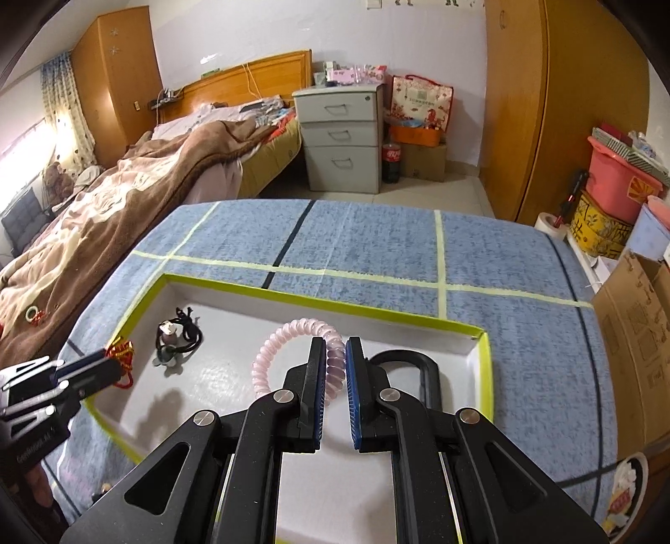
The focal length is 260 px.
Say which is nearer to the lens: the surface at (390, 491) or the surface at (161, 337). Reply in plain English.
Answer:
In the comparison between the surface at (390, 491) and the surface at (161, 337), the closer to the camera is the surface at (390, 491).
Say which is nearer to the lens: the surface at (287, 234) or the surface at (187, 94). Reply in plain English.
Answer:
In the comparison between the surface at (287, 234) and the surface at (187, 94), the closer to the camera is the surface at (287, 234).
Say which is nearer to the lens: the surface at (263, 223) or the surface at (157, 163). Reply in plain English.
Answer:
In the comparison between the surface at (263, 223) and the surface at (157, 163), the closer to the camera is the surface at (263, 223).
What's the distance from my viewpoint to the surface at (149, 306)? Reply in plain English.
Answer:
In this image, the depth of the surface at (149, 306) is roughly 19.8 cm.
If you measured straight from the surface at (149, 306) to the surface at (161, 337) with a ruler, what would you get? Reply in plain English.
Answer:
The surface at (161, 337) lies at a distance from the surface at (149, 306) of about 4.2 cm.
